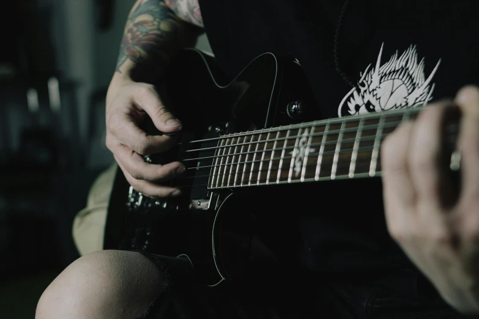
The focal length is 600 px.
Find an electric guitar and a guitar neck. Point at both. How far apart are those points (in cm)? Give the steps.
Electric guitar: pixel (241, 164), depth ≈ 65.1 cm
Guitar neck: pixel (305, 151), depth ≈ 56.7 cm
Offset across the image ≈ 6.2 cm
Depth offset = 65.1 - 56.7 = 8.4 cm
Total distance = √(offset across the image² + depth offset²) = √(6.2² + 8.4²) = 10.4 cm
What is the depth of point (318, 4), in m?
0.732
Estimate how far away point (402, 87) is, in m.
0.636
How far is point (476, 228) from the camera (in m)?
0.450
